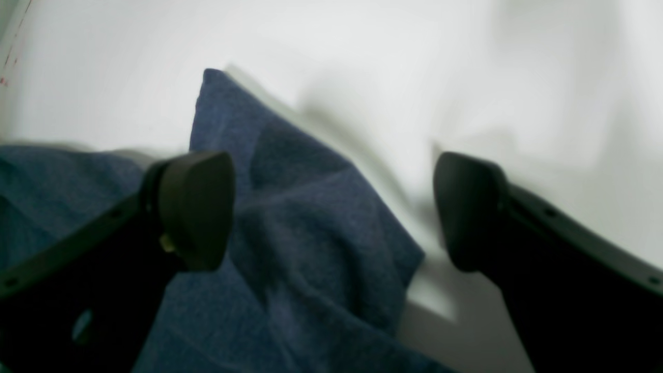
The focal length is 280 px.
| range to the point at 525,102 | 121 mm |
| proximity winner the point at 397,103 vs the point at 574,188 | the point at 574,188 |
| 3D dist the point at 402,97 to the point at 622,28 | 89 mm |
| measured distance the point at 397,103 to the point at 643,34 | 97 mm |
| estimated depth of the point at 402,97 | 142 mm |
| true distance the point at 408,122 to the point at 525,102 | 49 mm |
